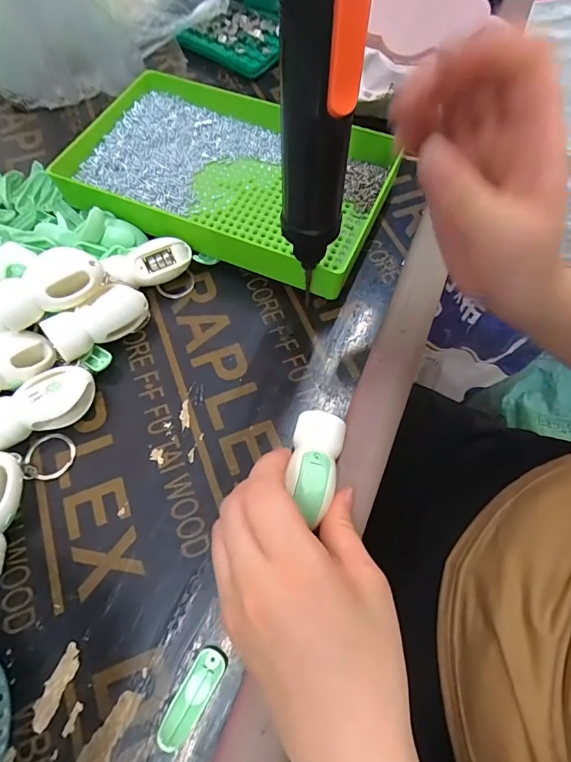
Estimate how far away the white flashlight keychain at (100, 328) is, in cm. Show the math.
Edge pixels: (52, 344), (145, 296)
Real span ≈ 7.1 cm
Span in pixels = √((145 − 52)² + (344 − 296)²) = 105 px
Focal length ≈ 420 px
Depth = focal length × real span ÷ span in pixels = 420 × 7.1 ÷ 105 = 28.4 cm
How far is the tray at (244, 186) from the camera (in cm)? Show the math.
Edge pixels: (89, 125), (372, 227)
Real span ≈ 24.8 cm
Span in pixels = √((372 − 89)² + (227 − 125)²) = 301 px
Depth = focal length × real span ÷ span in pixels = 420 × 24.8 ÷ 301 = 34.6 cm
